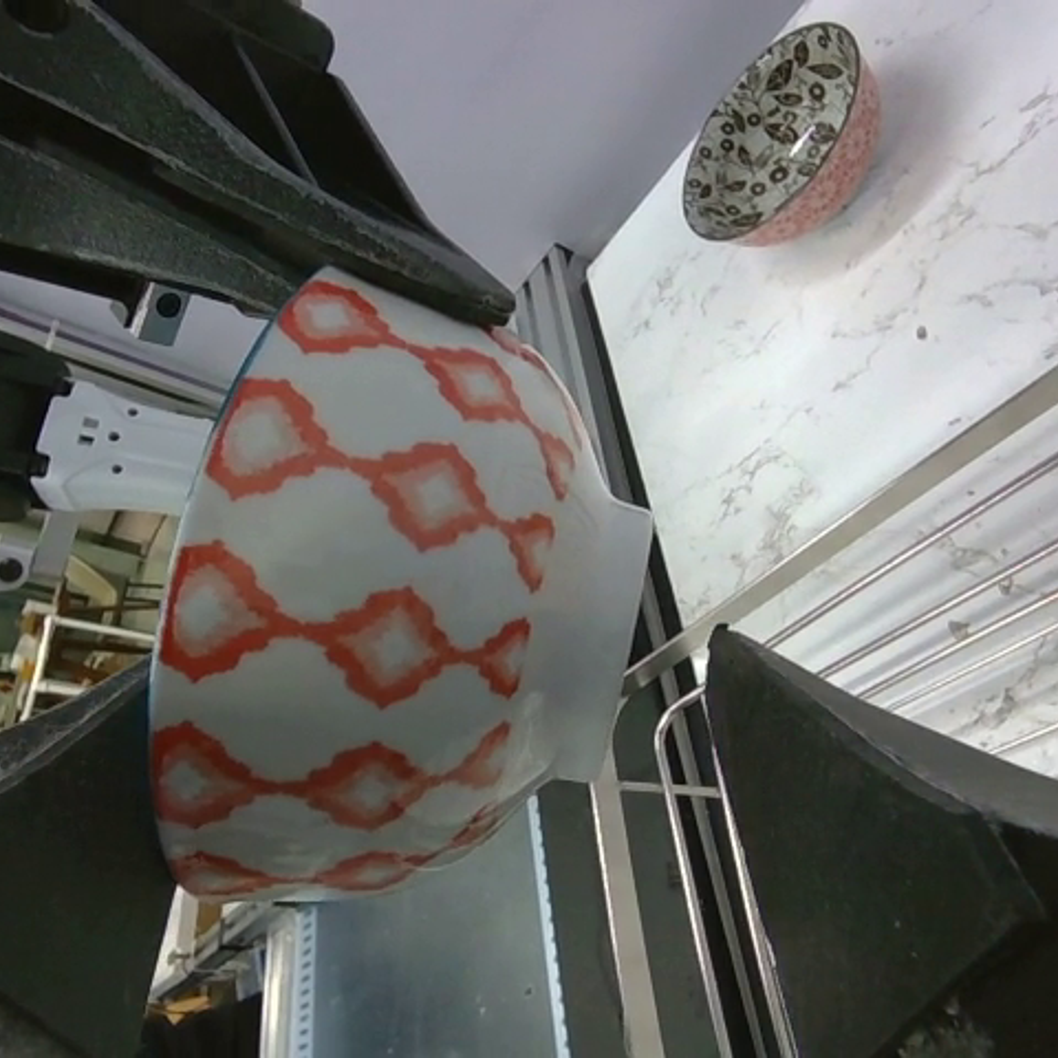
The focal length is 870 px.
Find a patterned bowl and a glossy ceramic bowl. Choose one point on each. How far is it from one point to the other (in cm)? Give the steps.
Patterned bowl: pixel (781, 155), depth ≈ 49.8 cm
Glossy ceramic bowl: pixel (404, 589), depth ≈ 11.2 cm
Offset across the image ≈ 29.5 cm
Depth offset = 49.8 - 11.2 = 38.6 cm
Distance = √(offset across the image² + depth offset²) = √(29.5² + 38.6²) = 48.6 cm
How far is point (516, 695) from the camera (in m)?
0.12
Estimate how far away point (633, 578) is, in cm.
13.7
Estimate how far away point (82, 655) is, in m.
4.17
